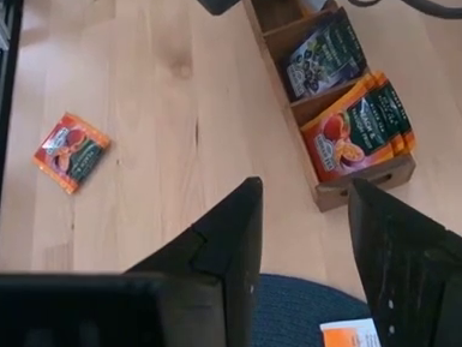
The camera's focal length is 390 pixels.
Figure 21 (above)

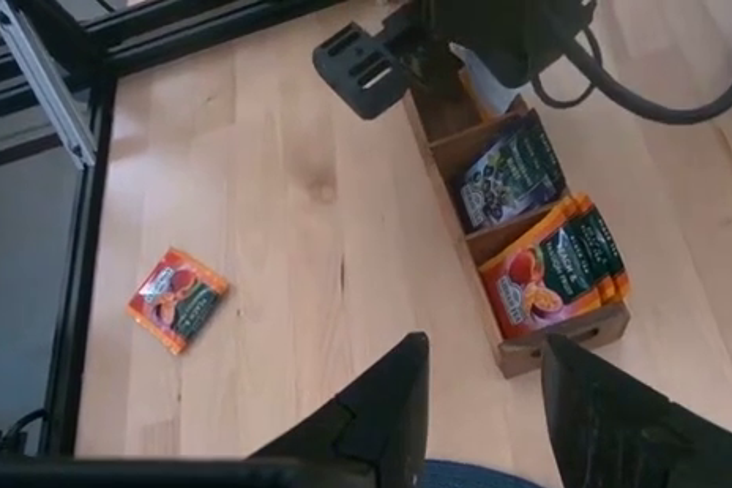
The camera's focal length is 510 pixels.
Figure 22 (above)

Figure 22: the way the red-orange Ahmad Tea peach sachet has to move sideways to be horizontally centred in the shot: right.
